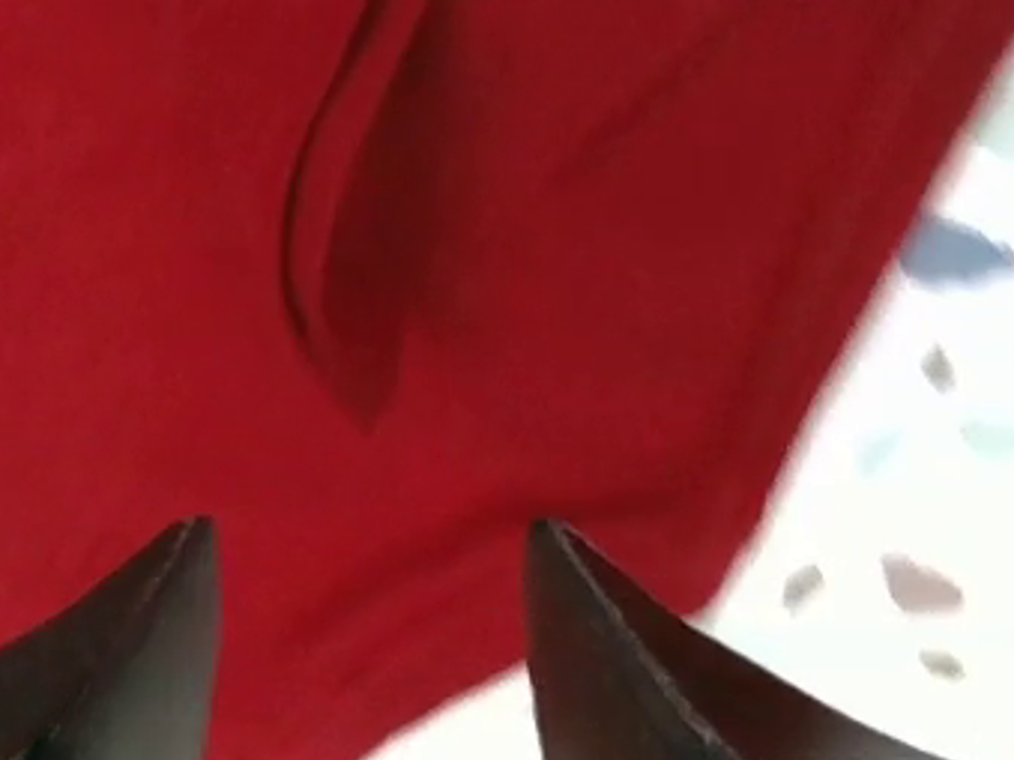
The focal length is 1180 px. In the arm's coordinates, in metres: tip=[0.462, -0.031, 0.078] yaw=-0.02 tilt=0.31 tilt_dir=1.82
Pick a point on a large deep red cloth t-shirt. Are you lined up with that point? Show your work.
Large deep red cloth t-shirt: at (7, 118)
Where the gripper would land: (402, 317)
Offset right in the picture ≈ -0.064 m
Offset up in the picture ≈ 0.033 m
Picture right, in the arm's axes = (cos(yaw), sin(yaw)) = (cos(-0.02), sin(-0.02)) = (1.000, -0.020)
Picture up, in the arm's axes = (-sin(yaw), cos(yaw)) = (0.020, 1.000)
Move = offset right · picture right + offset up · picture up = -0.064 · (1.000, -0.020) + 0.033 · (0.020, 1.000) = (-0.063, 0.034) m
New position = tip + move = (0.462, -0.031) + (-0.063, 0.034) = (0.399, 0.003) m
Distance to move = √((-0.063)² + 0.034²) = 0.072 m
Lined up (within 0.02 m)? 0.072 ≥ 0.02, so no
